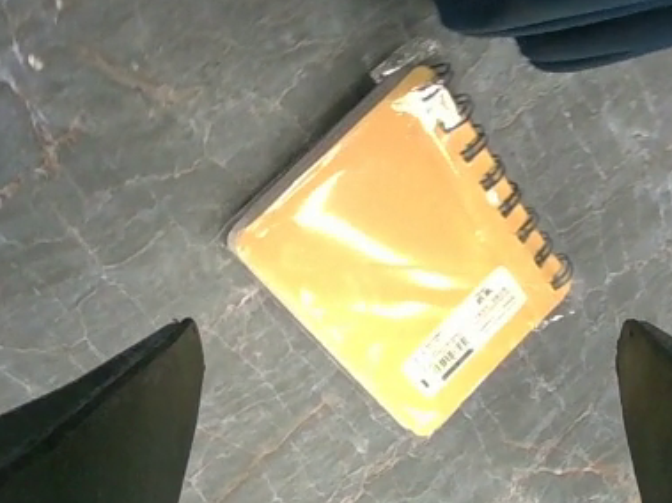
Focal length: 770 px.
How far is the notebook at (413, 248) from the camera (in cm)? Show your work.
Physical size ≈ 8.2 cm
Endpoints: (318, 339), (502, 165)
Size in the image = √((502 - 318)² + (339 - 165)²) = 253 px
Distance = focal length · physical size / size in the image = 770 · 8.2 / 253 = 25.0 cm
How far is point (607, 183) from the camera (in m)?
0.303
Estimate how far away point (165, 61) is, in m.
0.201
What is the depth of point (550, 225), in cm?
29.1
